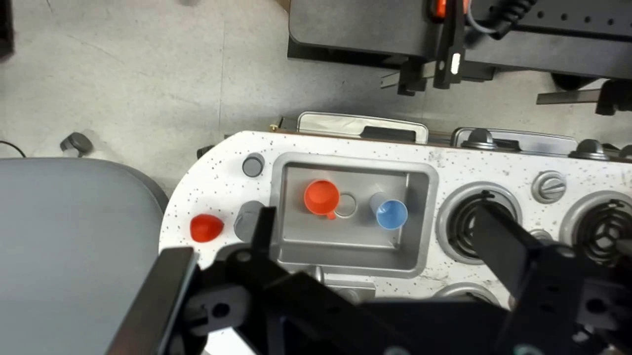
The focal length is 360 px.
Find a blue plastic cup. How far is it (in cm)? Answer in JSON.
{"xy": [392, 215], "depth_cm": 55.3}
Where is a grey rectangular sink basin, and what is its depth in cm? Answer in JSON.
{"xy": [345, 255], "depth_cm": 59.4}
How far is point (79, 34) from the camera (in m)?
1.01
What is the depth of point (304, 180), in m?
0.61
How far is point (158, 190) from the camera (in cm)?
66.5
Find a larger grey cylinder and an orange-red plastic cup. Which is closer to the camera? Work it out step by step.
Larger grey cylinder: at (245, 222), depth ~ 49.0 cm
Orange-red plastic cup: at (321, 196), depth ~ 57.0 cm
Depths: 49.0 < 57.0
Closer: larger grey cylinder
